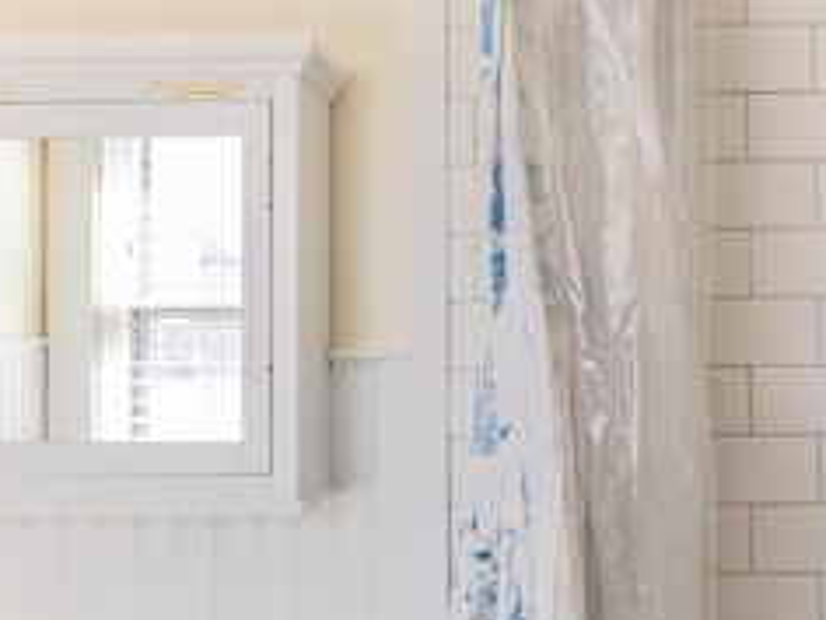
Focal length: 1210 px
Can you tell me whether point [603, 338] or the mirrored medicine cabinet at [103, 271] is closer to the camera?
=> It looks like point [603, 338] is nearer.
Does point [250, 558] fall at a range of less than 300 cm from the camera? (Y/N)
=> Y
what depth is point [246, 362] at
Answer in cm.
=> Roughly 115.8 cm from the viewpoint.
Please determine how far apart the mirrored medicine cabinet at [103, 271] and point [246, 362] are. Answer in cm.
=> About 16.8 cm apart.
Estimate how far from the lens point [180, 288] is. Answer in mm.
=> Roughly 1174 mm from the viewpoint.
